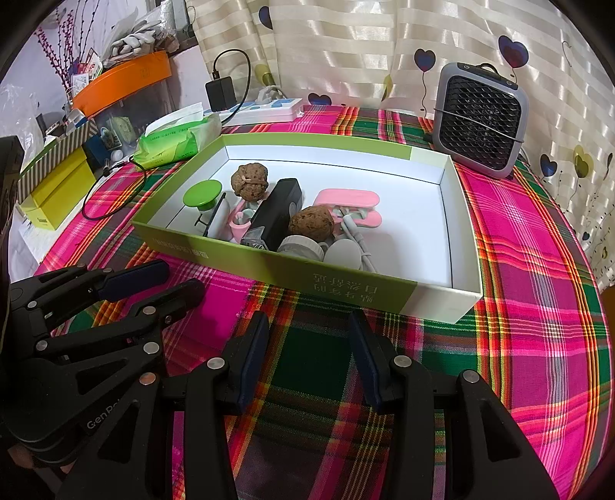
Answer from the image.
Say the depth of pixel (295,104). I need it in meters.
0.341 meters
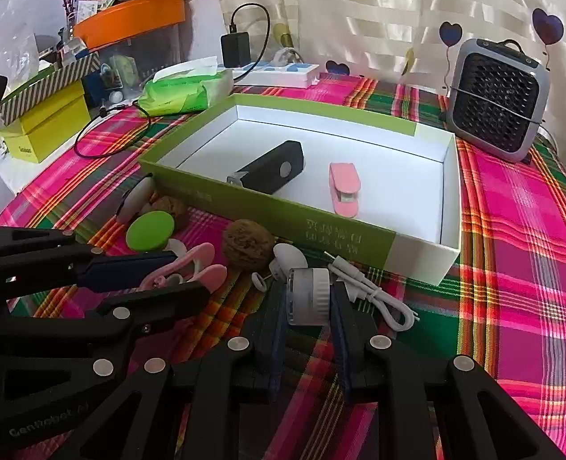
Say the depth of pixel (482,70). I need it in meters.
0.200 meters
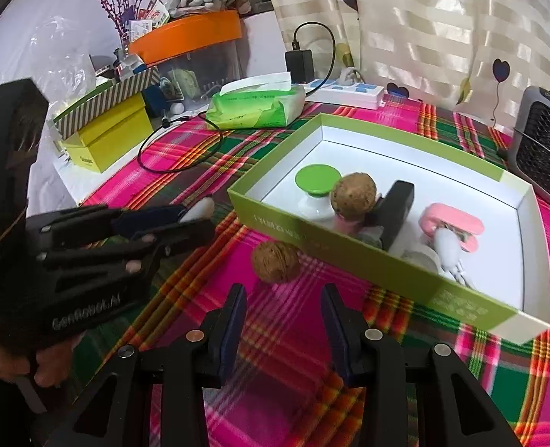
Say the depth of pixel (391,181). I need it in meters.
0.197 meters
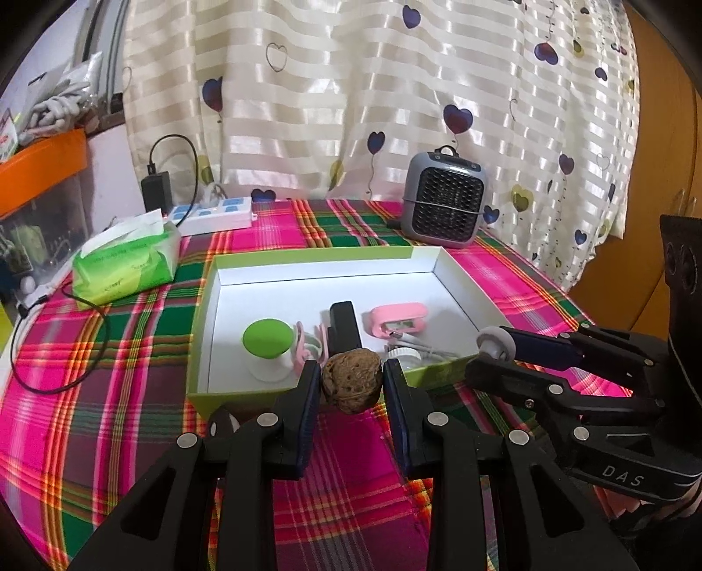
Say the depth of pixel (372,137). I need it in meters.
0.414 meters
